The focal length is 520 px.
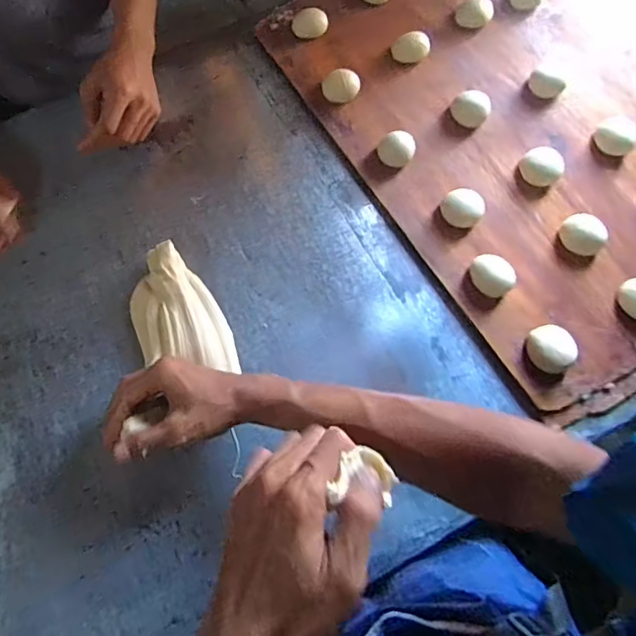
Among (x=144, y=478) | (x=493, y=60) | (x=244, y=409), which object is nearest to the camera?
(x=244, y=409)

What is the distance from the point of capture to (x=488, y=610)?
494 millimetres

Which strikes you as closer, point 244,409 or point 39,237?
point 244,409

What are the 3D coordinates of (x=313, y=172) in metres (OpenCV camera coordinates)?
(-0.006, -0.177, 0.605)

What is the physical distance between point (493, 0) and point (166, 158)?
1.600 ft

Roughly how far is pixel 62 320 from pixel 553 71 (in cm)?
66.8

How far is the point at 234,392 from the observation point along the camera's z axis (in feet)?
1.546

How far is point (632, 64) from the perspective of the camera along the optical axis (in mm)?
683

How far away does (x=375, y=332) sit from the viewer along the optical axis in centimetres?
58.4

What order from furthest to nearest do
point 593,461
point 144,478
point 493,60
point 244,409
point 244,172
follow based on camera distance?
1. point 493,60
2. point 244,172
3. point 144,478
4. point 244,409
5. point 593,461

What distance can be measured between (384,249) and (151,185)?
0.283 m

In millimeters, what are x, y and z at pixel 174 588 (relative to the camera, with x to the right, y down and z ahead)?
(-136, 240, 515)

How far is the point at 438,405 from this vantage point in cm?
44.7

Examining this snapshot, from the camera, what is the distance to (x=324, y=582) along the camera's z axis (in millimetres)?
311

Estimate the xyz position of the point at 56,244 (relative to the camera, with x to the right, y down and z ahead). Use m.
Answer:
(-0.300, -0.085, 0.551)

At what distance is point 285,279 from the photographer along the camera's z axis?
22.78 inches

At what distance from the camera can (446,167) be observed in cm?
62.4

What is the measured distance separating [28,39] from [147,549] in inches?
21.79

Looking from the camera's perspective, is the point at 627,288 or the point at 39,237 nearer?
the point at 39,237

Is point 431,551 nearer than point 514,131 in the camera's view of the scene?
Yes

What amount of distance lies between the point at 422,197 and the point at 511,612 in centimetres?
38.5

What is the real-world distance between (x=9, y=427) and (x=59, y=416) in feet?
0.166

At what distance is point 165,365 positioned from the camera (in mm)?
475
